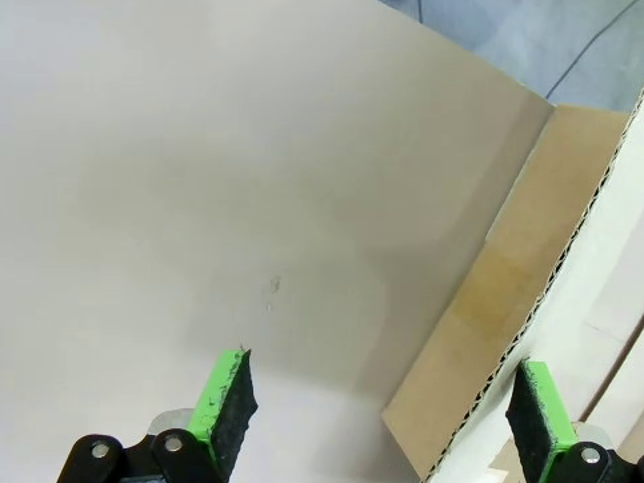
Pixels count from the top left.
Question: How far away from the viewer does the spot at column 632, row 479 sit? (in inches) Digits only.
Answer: 3.2

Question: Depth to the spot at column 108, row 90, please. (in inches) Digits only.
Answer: 8.8

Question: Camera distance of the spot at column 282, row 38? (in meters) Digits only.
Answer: 0.241

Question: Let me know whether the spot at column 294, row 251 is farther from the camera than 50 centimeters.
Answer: nope

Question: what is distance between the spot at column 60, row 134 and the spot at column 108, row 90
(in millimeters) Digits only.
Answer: 34

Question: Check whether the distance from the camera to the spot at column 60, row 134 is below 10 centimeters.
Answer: nope

